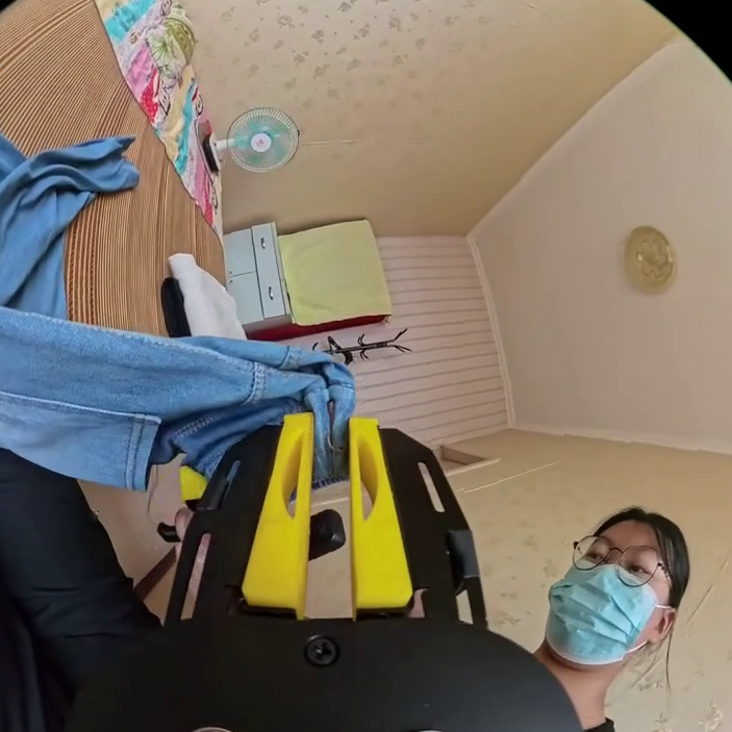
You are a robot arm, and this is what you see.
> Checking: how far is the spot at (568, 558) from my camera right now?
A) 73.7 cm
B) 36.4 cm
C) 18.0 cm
A) 73.7 cm
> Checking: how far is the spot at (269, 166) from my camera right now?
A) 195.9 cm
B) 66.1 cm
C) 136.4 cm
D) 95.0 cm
C) 136.4 cm
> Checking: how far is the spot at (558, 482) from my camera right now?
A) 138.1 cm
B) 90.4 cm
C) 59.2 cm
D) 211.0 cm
A) 138.1 cm
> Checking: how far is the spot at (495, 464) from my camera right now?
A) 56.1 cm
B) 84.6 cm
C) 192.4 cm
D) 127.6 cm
C) 192.4 cm
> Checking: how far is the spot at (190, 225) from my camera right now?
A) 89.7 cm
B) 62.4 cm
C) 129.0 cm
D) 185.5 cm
A) 89.7 cm
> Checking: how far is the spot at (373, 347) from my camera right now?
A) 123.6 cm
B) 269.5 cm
B) 269.5 cm
